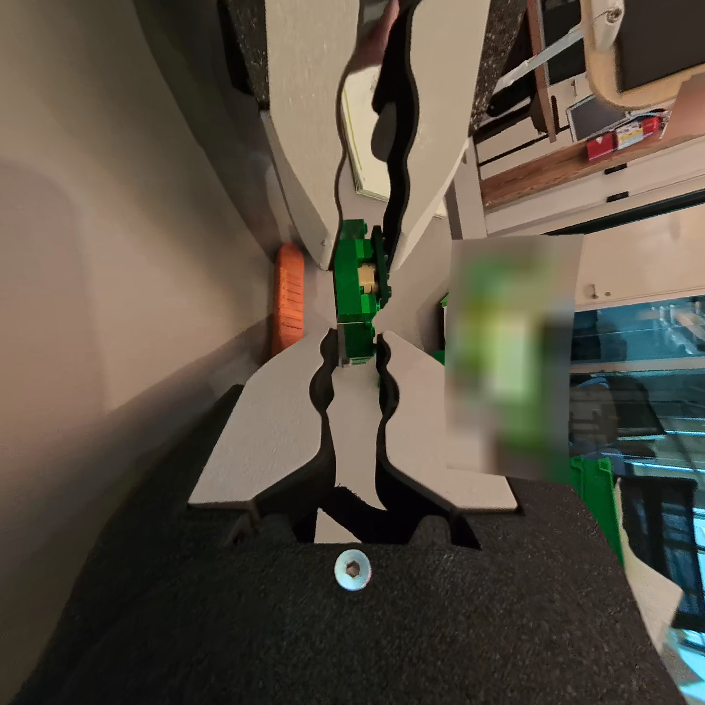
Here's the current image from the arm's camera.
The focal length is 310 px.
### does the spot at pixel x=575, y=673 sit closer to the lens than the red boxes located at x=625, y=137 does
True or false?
True.

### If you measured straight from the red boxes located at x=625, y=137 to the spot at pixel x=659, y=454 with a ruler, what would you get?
Roughly 175.6 in.

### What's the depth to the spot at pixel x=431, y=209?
Roughly 5.0 in.

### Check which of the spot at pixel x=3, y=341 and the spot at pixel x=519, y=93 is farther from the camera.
The spot at pixel x=519, y=93.

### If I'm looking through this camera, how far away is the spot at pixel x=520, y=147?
Roughly 101.8 in.

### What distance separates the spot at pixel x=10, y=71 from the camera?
Roughly 3.5 in.

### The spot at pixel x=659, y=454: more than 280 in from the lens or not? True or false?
False.

